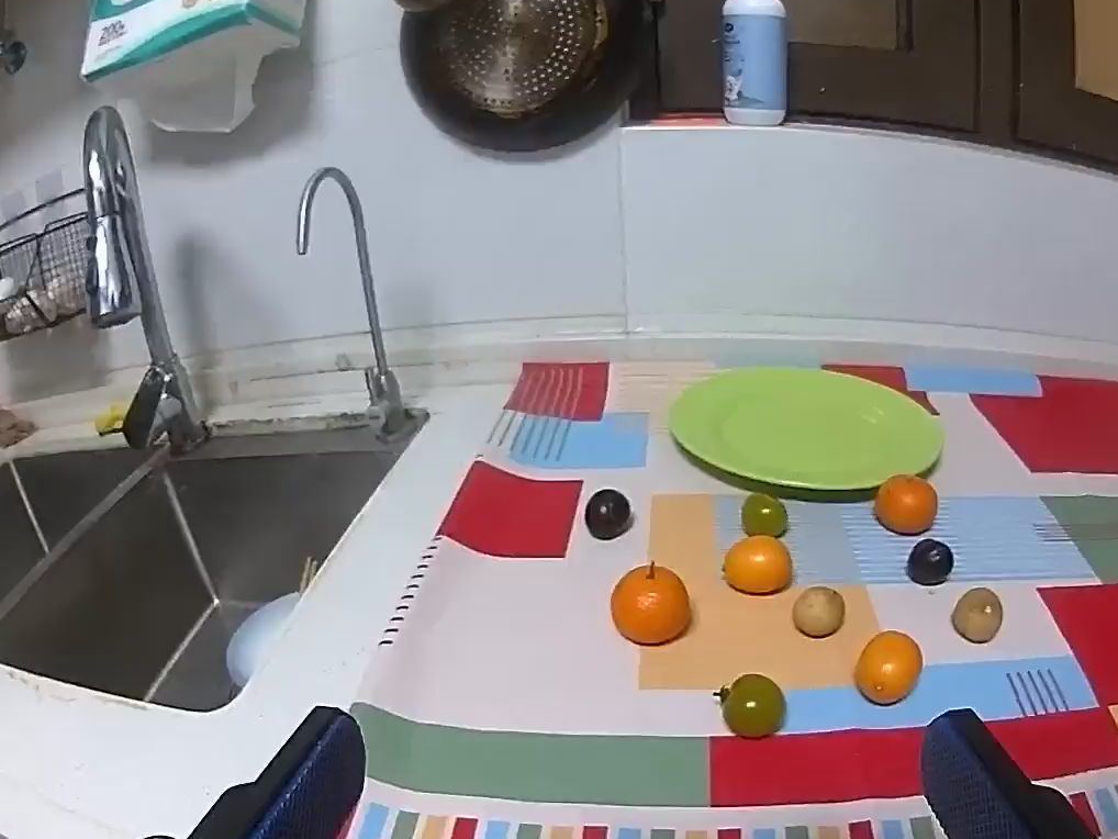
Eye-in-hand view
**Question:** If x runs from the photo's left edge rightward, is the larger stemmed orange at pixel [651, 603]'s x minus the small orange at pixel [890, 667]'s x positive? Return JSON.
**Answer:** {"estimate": "no"}

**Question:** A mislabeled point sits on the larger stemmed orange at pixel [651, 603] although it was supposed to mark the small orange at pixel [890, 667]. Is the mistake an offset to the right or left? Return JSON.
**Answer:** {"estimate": "left"}

